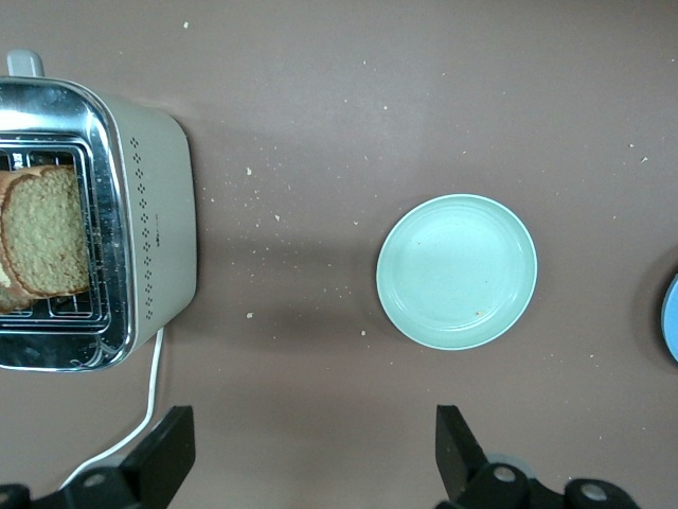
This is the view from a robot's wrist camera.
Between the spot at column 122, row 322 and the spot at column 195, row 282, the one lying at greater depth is the spot at column 195, row 282.
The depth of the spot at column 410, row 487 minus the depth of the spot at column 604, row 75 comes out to 12.2 cm.
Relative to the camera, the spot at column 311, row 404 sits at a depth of 57.2 cm.
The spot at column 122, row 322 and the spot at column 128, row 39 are 33.5 cm apart.
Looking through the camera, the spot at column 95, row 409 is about 57.2 cm away.
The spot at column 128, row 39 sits 47.1 cm from the camera.
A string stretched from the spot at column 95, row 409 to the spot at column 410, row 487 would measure 46.5 cm.
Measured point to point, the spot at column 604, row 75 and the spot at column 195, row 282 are 55.4 cm apart.
